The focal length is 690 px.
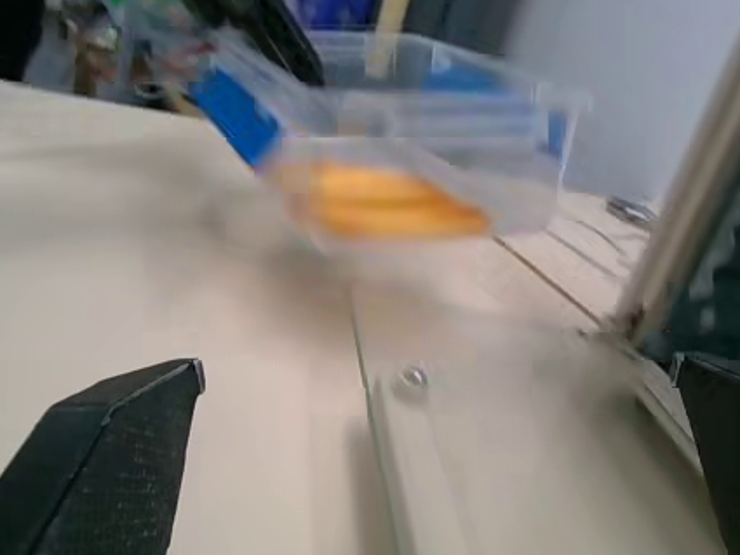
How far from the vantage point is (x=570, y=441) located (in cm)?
29.7

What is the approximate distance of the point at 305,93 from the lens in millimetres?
343

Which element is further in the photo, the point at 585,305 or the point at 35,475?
the point at 585,305

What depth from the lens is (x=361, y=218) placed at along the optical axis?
0.348 m

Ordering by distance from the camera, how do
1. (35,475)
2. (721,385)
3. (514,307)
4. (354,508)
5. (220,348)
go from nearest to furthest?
(35,475) → (721,385) → (354,508) → (220,348) → (514,307)

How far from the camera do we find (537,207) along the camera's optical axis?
0.385 meters

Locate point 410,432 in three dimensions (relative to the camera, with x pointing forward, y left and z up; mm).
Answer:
(238, -14, -54)

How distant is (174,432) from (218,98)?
334 millimetres

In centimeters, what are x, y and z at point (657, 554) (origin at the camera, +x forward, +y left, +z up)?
(23.8, -10.5, -10.1)

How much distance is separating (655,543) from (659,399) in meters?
0.091

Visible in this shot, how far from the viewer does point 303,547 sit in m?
0.205

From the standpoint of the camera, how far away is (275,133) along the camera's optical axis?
357 millimetres

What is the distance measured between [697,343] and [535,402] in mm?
99

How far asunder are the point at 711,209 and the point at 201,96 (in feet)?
0.933

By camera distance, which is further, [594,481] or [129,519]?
[594,481]

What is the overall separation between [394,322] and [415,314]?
24 mm

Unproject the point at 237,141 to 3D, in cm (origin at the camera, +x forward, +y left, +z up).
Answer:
(38.3, 7.1, 7.3)

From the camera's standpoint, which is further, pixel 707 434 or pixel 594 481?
pixel 594 481

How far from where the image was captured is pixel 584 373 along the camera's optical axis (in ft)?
1.216

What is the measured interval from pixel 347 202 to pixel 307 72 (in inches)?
4.30

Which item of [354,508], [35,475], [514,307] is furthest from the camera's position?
[514,307]

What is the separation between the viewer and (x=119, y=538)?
0.234 feet

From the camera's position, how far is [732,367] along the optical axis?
8.8 centimetres
